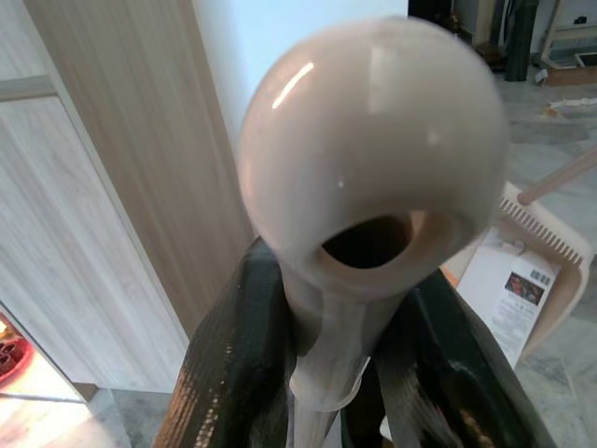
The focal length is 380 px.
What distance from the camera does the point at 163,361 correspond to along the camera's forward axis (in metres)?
0.802

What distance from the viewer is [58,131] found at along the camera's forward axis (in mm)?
504

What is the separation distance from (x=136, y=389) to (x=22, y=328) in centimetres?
28.6

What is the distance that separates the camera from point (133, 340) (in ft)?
2.537

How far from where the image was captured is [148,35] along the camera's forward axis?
2.104 ft

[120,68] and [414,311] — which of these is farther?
[120,68]

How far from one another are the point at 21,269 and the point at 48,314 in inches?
4.90

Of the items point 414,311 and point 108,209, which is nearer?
point 414,311

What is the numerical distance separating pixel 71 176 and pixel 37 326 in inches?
17.59

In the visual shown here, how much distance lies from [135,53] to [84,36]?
4.53 inches

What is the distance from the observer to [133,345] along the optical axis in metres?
0.784

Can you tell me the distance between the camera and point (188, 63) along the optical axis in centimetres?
78.8

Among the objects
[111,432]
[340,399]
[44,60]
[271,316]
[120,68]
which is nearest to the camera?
[271,316]

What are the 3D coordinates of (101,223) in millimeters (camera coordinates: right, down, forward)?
(-324, -1, 595)

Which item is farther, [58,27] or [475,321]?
[58,27]

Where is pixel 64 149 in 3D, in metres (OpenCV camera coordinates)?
(-0.336, -0.105, 0.520)

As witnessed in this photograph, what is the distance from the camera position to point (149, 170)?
626 millimetres

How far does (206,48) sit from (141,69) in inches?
11.03

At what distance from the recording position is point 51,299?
28.93 inches

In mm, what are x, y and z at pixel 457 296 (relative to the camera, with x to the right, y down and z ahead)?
(28, 13, 68)

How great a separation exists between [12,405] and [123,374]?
38.1 cm

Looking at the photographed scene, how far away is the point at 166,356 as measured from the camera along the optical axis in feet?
2.587

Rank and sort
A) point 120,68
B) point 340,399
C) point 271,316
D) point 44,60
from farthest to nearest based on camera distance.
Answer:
point 120,68 → point 44,60 → point 340,399 → point 271,316
